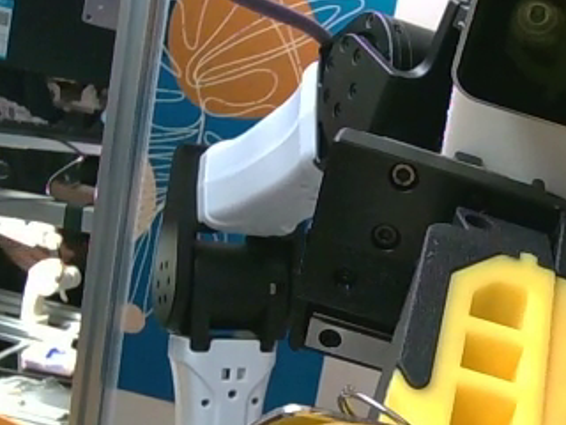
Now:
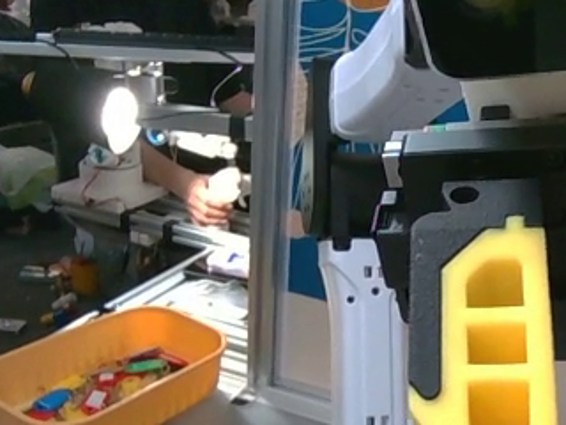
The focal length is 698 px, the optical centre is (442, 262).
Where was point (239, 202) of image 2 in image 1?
[60, 296]
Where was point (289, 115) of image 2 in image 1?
[133, 208]
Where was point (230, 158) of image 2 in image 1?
[53, 249]
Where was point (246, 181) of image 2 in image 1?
[69, 274]
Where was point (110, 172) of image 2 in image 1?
out of view
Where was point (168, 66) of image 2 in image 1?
[0, 150]
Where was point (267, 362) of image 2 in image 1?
out of view
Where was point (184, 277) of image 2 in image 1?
out of view
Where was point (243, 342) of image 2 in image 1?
out of view
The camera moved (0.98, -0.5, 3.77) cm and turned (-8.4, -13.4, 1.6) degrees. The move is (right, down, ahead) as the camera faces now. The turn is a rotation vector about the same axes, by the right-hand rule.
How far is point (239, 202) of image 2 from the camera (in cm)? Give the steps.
In image 1: (60, 296)
Lens distortion: small
Corrected for the turn = (60, 296) rotated by (8.4, 13.4, -1.6) degrees = (250, 202)
Disparity in x = 250 - 239 = 11 px
Pixels from centre = 250 - 442 = -192 px
Depth = (focal length * move right - pixels from centre * move ahead) / disparity = (698 * 0.98 - (-192) * 3.77) / 11 = (684.04 - (-723.84)) / 11 = 1407.88 / 11 = 128.0 cm
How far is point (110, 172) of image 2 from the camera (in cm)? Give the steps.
In image 1: out of view, so can't triangulate
Depth: about 127.8 cm
